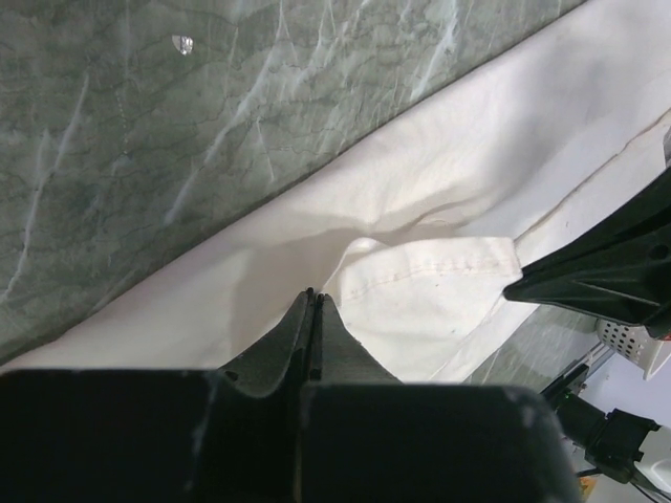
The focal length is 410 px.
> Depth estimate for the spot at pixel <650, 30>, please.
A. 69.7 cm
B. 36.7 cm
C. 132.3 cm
B
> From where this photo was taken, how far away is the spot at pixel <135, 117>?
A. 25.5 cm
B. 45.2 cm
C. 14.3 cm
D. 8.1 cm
C
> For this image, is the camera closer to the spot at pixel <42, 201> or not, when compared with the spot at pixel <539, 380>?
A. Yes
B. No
A
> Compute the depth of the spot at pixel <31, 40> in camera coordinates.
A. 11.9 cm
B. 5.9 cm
A
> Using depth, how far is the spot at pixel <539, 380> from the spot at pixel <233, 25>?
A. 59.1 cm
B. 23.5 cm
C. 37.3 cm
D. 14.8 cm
A
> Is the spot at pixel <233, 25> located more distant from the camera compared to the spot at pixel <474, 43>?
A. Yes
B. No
B
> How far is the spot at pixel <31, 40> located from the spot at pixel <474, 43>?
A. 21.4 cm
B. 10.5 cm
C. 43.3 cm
A
